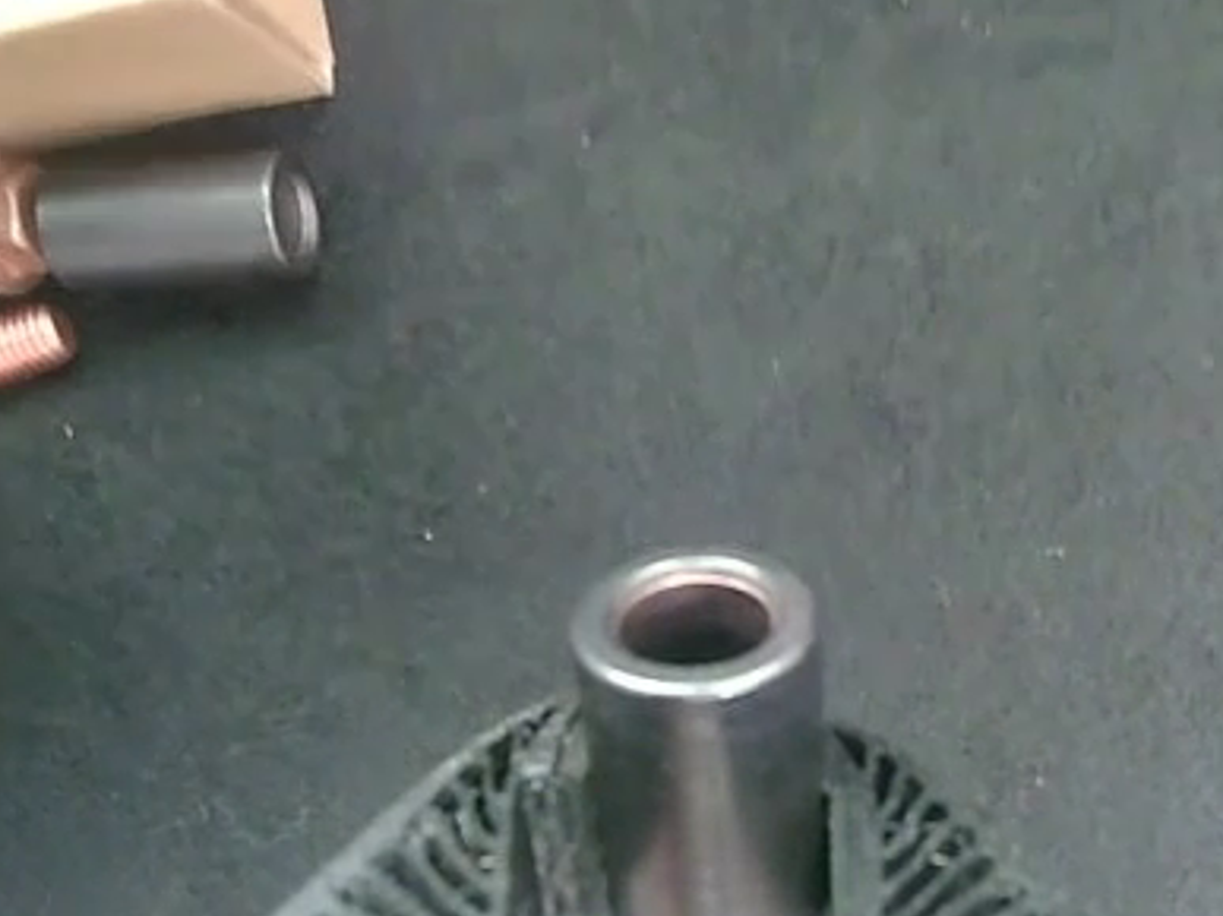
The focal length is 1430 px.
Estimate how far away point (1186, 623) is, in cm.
20.4
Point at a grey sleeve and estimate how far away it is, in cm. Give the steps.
Position in the image: (696, 841)
Endpoints: (589, 796), (822, 776)
Size in pixels = √((822 − 589)² + (796 − 776)²) = 234 px
Real size ≈ 1.9 cm
Depth = focal length × real size ÷ size in pixels = 1430 × 1.9 ÷ 234 = 11.6 cm
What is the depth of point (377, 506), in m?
0.216
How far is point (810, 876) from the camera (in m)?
0.121
